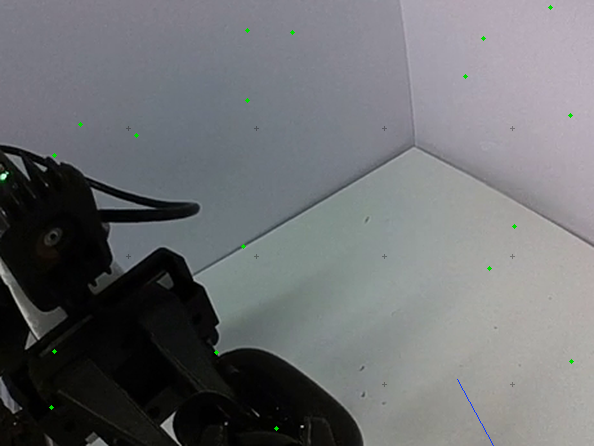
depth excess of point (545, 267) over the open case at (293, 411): 413 mm
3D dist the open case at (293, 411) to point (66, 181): 98 mm
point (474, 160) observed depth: 706 mm
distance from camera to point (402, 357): 492 mm
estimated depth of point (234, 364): 134 mm
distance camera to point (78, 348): 162 mm
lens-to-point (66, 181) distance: 123 mm
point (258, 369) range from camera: 130 mm
